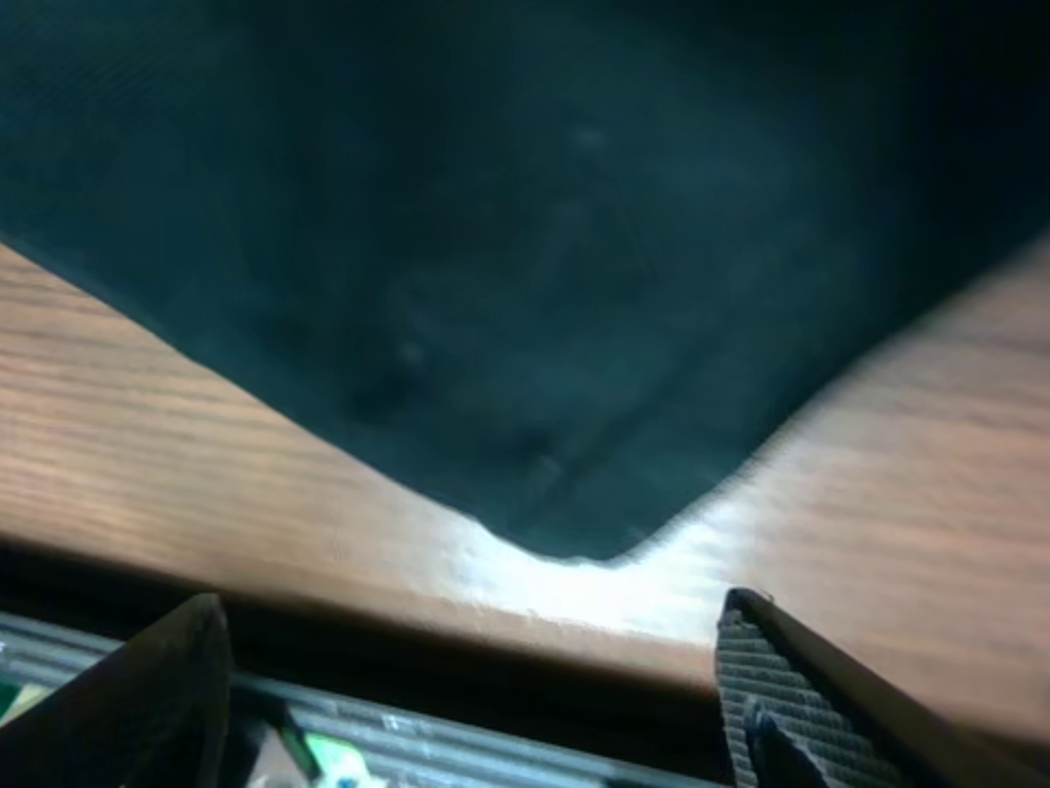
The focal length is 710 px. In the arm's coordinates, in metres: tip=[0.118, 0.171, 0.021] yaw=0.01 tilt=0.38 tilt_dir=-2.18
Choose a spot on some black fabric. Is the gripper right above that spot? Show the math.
Black fabric: pixel (530, 228)
Where the gripper would land: (517, 451)
Gap right in the image ~ -0.001 m
Gap up in the image ~ 0.043 m
Image right, in the arm's axes = (cos(yaw), sin(yaw)) = (cos(0.01), sin(0.01)) = (1.000, 0.010)
Image up, in the arm's axes = (-sin(yaw), cos(yaw)) = (-0.010, 1.000)
Move = gap right * image right + gap up * image up = -0.001 * (1.000, 0.010) + 0.043 * (-0.010, 1.000) = (-0.001, 0.043) m
Goal = tip + move = (0.118, 0.171) + (-0.001, 0.043) = (0.117, 0.214) m
Distance to move = sqrt((-0.001)**2 + 0.043**2) = 0.043 m
Lined up (within 0.02 m)? 0.043 >= 0.02, so no
